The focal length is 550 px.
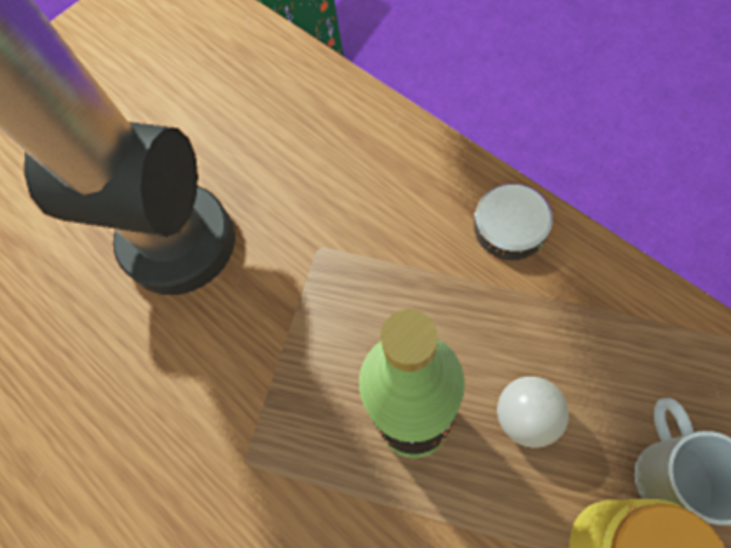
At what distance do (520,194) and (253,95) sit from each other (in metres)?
0.384

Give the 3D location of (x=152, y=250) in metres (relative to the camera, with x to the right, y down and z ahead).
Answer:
(-0.227, -0.025, 0.596)

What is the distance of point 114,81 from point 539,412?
2.314 feet

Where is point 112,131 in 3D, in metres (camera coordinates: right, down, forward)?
(-0.205, -0.115, 0.456)

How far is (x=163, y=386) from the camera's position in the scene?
602mm

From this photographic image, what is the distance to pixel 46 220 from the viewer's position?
700 millimetres

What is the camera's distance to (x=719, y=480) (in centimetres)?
49.5

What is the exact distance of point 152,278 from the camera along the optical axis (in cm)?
61.5

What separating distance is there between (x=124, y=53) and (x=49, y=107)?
46.5cm

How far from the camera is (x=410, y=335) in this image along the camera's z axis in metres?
0.285

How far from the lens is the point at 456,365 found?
38.0 cm

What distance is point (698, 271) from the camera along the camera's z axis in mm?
1520

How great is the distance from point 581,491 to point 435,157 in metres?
0.412

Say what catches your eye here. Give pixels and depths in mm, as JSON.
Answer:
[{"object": "can", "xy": [512, 222], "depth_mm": 602}, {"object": "ball", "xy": [532, 412], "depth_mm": 490}, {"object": "mug", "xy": [698, 470], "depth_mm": 513}]

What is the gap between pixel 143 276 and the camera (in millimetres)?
617
